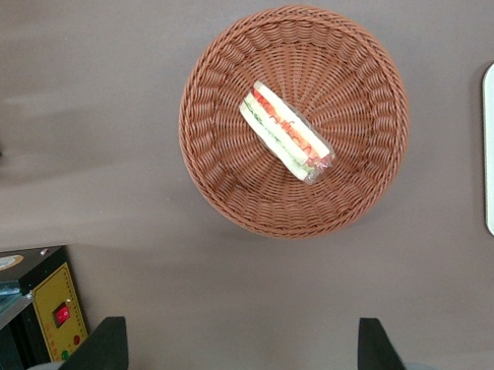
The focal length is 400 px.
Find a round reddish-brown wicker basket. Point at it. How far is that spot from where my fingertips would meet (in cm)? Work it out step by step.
Where the fingertips would meet: at (245, 323), depth: about 16.3 cm
Round reddish-brown wicker basket: at (352, 83), depth: about 52.6 cm
Ahead = object depth - fingertip depth = 52.6 - 16.3 = 36.3 cm
Right of the fingertips: about 11.5 cm
Down from the fingertips: about -20.4 cm
Distance = sqrt(ahead^2 + right^2 + down^2) = sqrt(36.3^2 + 11.5^2 + (-20.4)^2) = 43.2 cm
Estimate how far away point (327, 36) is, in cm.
48.9
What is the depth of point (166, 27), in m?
0.521
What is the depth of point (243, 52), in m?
0.507
